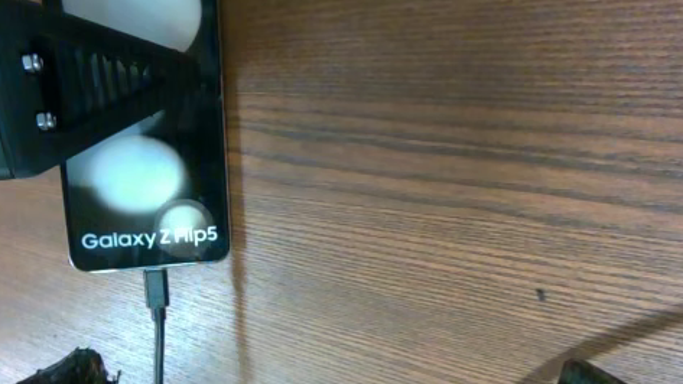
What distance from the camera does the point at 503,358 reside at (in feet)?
0.581

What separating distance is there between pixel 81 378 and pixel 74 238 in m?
0.169

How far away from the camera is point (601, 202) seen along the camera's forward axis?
0.156 metres

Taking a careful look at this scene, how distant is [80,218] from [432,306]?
0.569 feet

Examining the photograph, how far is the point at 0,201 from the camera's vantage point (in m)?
0.335

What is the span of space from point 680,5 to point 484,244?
96mm

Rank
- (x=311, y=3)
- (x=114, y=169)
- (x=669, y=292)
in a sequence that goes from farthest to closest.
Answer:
1. (x=114, y=169)
2. (x=311, y=3)
3. (x=669, y=292)

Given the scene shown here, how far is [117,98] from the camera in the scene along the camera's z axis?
0.195 m

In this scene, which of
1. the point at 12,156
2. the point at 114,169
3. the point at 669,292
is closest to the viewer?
the point at 669,292

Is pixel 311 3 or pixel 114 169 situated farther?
pixel 114 169

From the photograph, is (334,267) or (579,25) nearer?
(579,25)

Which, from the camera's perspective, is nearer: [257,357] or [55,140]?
[55,140]

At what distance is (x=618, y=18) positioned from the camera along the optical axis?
0.150m

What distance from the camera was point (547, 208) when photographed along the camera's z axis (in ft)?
0.539

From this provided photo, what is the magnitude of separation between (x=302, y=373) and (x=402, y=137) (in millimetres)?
121

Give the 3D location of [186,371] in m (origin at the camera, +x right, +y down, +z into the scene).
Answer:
(-0.087, 0.102, 0.260)

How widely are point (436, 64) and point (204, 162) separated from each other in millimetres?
118

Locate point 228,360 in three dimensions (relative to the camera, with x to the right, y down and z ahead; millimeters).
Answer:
(-59, 89, 244)

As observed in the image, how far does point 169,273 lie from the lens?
0.258 meters

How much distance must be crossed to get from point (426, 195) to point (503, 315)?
5.4 centimetres

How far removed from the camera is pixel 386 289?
0.646 feet

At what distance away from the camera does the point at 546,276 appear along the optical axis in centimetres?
16.6

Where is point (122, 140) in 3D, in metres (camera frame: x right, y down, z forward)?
(-0.106, -0.025, 0.224)
